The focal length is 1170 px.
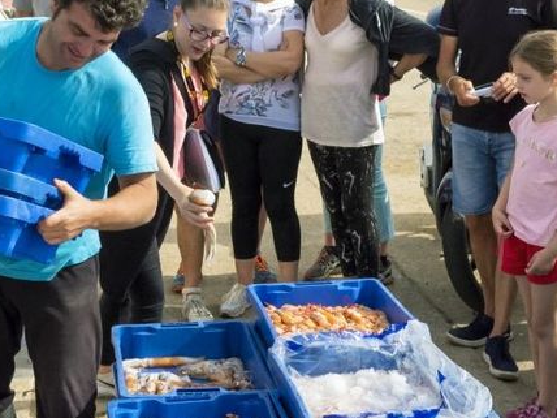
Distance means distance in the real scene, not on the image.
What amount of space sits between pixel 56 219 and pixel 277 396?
1115 mm

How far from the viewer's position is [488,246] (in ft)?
18.5

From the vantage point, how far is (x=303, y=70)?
567 centimetres

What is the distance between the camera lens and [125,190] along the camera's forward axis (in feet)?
10.8

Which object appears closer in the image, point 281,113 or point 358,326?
point 358,326

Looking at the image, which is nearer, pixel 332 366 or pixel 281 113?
pixel 332 366

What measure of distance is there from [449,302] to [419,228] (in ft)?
4.93

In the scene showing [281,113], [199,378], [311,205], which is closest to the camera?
[199,378]

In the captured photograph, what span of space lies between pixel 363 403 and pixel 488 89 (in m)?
2.17

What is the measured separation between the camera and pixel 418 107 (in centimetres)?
1237

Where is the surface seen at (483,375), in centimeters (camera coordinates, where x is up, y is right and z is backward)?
(-75, 92, -531)

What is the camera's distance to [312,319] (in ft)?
13.8

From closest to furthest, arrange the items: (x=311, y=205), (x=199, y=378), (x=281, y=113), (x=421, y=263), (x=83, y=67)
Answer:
(x=83, y=67) < (x=199, y=378) < (x=281, y=113) < (x=421, y=263) < (x=311, y=205)

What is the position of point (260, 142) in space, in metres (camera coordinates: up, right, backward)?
(0.32, -0.09, -5.68)

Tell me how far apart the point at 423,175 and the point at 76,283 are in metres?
3.78

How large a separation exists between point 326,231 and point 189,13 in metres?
2.85

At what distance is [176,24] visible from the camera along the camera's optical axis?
4594 mm

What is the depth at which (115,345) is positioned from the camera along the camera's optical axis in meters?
4.12

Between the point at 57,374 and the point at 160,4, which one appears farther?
the point at 160,4

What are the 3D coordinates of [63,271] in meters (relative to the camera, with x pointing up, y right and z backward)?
(-0.19, -0.64, -3.49)

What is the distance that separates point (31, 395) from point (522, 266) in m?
2.14

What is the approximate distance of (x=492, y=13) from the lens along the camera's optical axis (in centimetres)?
537

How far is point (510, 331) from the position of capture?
5683 millimetres
